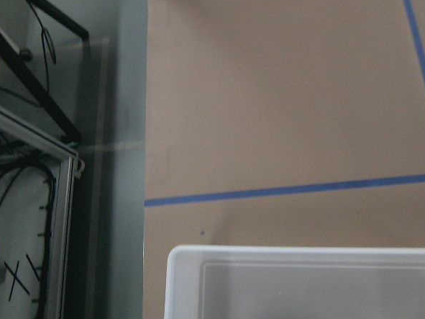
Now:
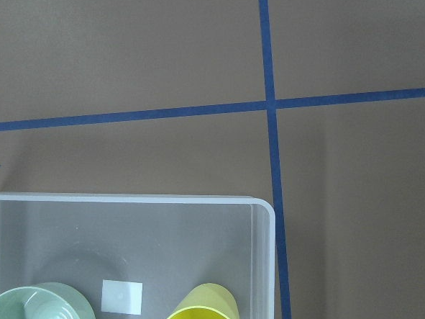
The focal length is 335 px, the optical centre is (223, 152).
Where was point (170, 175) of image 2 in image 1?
[366, 240]
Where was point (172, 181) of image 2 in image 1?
[368, 246]
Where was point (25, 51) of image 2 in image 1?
[226, 136]
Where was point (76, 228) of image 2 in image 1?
[279, 292]
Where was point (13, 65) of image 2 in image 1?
[216, 147]
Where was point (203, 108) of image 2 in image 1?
[390, 179]
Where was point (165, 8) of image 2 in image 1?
[345, 100]
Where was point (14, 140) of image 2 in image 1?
[217, 209]
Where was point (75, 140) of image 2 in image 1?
[273, 209]
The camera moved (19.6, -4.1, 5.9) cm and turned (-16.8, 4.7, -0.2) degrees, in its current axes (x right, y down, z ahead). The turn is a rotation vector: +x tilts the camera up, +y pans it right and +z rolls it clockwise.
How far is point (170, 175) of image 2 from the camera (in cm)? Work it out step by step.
Same point in image 1: (366, 240)
Lens distortion: small
Corrected for the turn = (366, 240) rotated by (16.8, -4.7, 0.2) degrees = (330, 139)
Disparity in x = 330 - 170 = 160 px
Pixels from centre = 330 - 223 = 107 px
Depth = (focal length × move right - pixels from centre × move ahead) / disparity = (335 × 19.6 - 107 × 5.9) / 160 = (6566 - 631.3) / 160 = 5934.7 / 160 = 37.1 cm
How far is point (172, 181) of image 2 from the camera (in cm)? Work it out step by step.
Same point in image 1: (368, 246)
Lens distortion: small
Corrected for the turn = (368, 246) rotated by (16.8, -4.7, 0.2) degrees = (332, 145)
Disparity in x = 332 - 172 = 160 px
Pixels from centre = 332 - 223 = 109 px
Depth = (focal length × move right - pixels from centre × move ahead) / disparity = (335 × 19.6 - 109 × 5.9) / 160 = (6566 - 643.1) / 160 = 5922.9 / 160 = 37.0 cm
